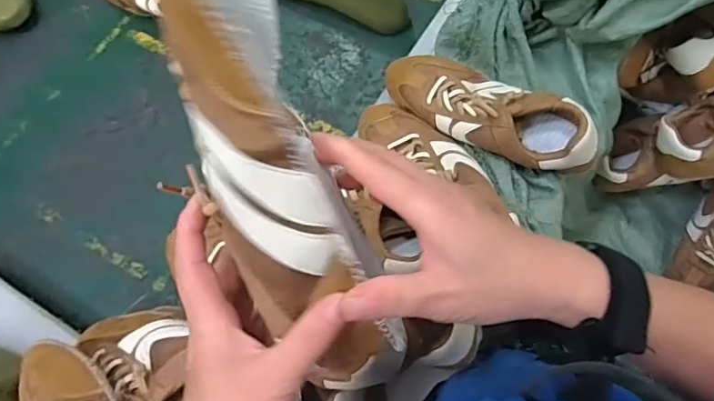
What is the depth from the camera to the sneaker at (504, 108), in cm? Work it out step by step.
Opposite edges: (385, 80), (599, 151)
True size across the line of sight ≈ 25.7 cm
Size in the image = √((599 - 385)² + (151 - 80)²) = 225 px
Focal length ≈ 530 px
Depth = focal length × true size / size in the image = 530 × 25.7 / 225 = 60.5 cm
